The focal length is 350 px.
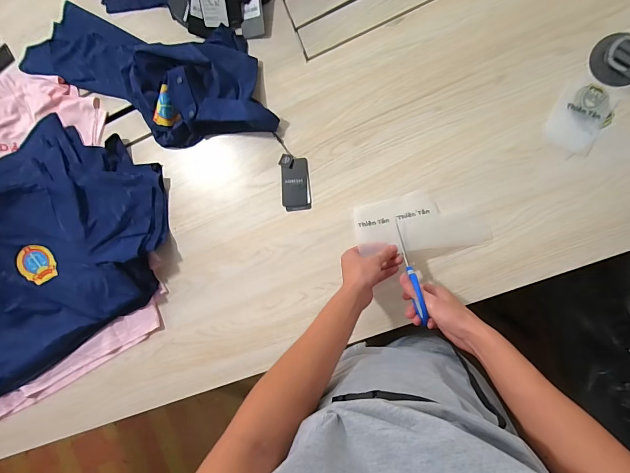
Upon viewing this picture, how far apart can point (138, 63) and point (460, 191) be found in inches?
24.50

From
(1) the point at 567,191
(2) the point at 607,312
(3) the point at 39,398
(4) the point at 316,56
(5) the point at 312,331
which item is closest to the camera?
(5) the point at 312,331

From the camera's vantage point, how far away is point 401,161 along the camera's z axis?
0.626 metres

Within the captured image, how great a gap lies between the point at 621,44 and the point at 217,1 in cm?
68.0

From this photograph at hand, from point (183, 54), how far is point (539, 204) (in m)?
0.679

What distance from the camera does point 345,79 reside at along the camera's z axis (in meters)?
0.638

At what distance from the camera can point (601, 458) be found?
1.091 feet

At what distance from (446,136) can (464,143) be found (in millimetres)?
34

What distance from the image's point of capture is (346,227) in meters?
0.632

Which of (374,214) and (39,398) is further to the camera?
(39,398)

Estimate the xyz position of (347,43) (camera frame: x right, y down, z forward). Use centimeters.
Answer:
(6.1, -35.5, 65.0)

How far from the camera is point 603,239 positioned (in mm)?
566

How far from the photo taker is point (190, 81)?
2.096 feet

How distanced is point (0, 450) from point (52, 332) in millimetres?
333

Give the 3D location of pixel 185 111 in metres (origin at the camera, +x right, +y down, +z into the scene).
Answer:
(-0.236, -0.229, 0.642)

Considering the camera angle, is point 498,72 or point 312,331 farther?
point 498,72

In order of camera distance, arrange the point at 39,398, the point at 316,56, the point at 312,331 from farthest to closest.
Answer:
1. the point at 39,398
2. the point at 316,56
3. the point at 312,331

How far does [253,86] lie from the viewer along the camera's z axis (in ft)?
2.190

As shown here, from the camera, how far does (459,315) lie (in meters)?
0.472

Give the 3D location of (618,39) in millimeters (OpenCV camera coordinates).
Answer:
(483, -312, 559)

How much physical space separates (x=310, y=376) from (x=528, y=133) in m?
0.536

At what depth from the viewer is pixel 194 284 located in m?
0.691
